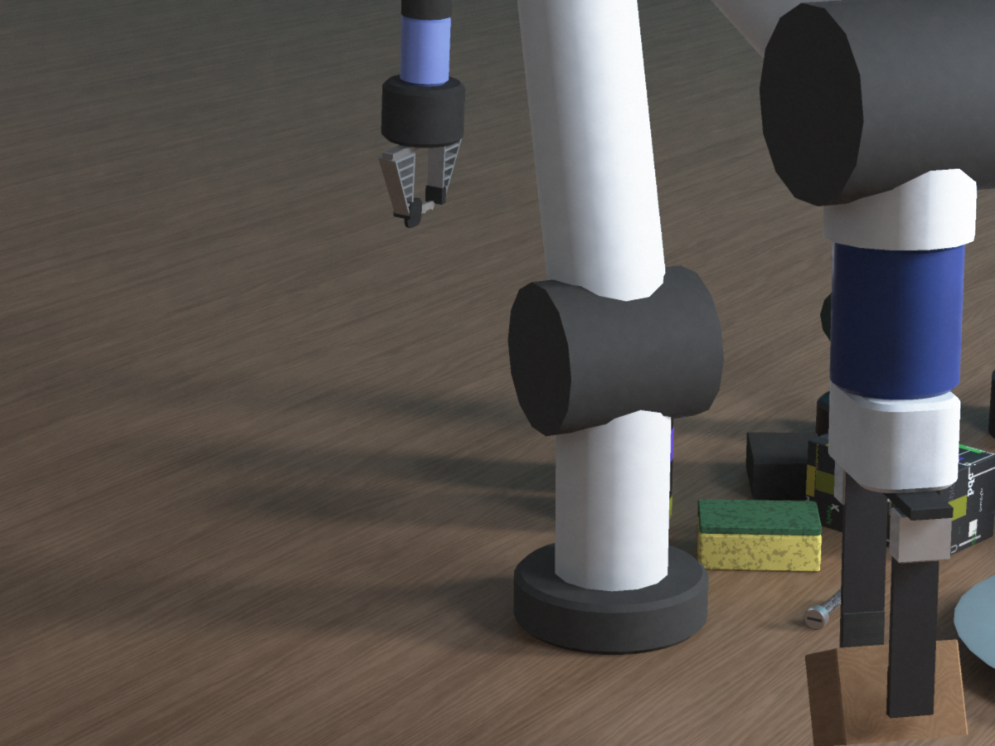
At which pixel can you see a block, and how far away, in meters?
[862,697], 1.189 meters

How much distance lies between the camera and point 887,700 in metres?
1.179

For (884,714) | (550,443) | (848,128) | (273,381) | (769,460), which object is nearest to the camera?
(848,128)

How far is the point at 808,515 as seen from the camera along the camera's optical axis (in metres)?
1.630

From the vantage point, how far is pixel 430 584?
1.596 m

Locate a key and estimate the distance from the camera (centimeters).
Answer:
(418, 212), 204.4 centimeters

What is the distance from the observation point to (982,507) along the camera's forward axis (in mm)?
1663

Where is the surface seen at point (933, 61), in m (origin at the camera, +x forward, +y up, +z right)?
(1.091, 0.148, 0.208)

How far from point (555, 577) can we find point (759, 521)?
0.180 m

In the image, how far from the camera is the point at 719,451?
186.8 cm

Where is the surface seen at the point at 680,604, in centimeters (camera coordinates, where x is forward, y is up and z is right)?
(148.5, -15.0, 11.9)

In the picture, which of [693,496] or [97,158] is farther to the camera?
[97,158]

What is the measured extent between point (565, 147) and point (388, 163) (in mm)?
551

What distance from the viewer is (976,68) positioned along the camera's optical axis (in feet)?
3.606

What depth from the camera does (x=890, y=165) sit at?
43.18 inches

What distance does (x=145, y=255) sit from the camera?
8.183ft

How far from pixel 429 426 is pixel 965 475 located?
491mm

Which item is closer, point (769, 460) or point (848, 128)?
point (848, 128)

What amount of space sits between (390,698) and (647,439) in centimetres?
23.4
